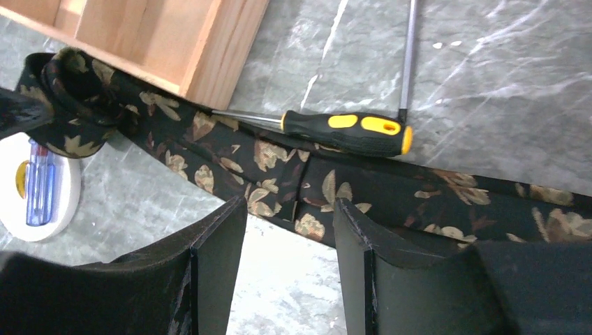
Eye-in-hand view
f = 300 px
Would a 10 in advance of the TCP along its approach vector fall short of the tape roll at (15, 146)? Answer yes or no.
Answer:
No.
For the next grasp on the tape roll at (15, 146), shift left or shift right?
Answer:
left
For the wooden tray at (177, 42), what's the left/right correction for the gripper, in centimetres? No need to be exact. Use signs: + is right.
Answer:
-10
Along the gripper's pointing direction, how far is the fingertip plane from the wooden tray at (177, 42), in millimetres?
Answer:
158
